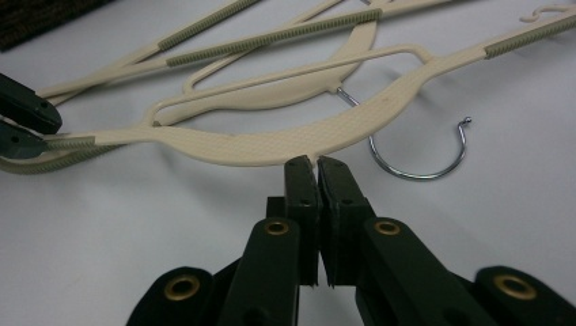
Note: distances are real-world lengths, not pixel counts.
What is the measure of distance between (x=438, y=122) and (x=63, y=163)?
22.0cm

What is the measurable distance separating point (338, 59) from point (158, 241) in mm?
148

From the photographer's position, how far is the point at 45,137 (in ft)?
0.526

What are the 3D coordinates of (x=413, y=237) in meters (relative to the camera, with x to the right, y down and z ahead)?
(0.029, 0.017, 0.067)

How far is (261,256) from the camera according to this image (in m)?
0.061

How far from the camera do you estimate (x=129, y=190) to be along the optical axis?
0.165 metres

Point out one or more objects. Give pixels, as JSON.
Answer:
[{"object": "wire hook", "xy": [417, 175]}]

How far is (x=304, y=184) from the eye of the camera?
0.086m

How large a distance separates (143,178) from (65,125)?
83mm

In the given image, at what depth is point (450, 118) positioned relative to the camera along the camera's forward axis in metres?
0.158

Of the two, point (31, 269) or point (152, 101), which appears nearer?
point (31, 269)

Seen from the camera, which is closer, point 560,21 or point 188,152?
point 188,152

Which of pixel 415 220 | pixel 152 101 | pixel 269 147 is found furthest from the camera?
pixel 152 101

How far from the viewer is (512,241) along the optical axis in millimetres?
124

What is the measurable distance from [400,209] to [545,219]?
0.060 m

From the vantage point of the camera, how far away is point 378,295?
0.218 feet

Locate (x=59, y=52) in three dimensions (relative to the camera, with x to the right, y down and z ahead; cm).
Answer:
(-18.9, -9.3, 24.3)

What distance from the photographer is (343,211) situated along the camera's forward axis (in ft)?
0.244
